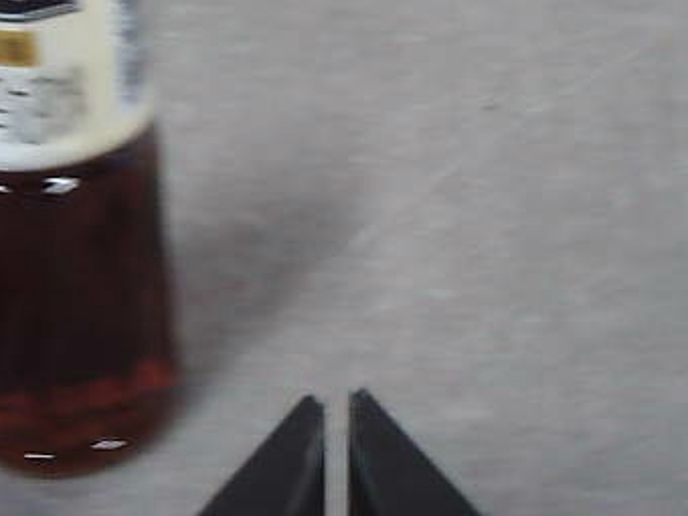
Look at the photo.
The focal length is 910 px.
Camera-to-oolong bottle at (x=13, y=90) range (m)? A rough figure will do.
Approx. 0.17 m
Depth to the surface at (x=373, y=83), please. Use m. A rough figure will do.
Approx. 0.45 m
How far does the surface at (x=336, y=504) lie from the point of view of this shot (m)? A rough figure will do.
Approx. 0.25 m
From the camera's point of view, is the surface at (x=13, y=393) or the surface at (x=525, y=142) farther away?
The surface at (x=525, y=142)
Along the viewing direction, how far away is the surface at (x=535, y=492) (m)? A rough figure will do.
Approx. 0.26 m
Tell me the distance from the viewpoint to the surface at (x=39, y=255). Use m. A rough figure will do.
Approx. 0.20 m
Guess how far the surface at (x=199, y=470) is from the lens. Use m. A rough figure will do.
Approx. 0.26 m
